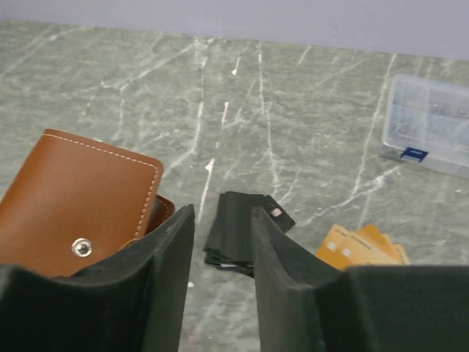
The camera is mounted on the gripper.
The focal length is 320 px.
Compared with the jaws, the brown card holder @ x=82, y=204 is off to the left.
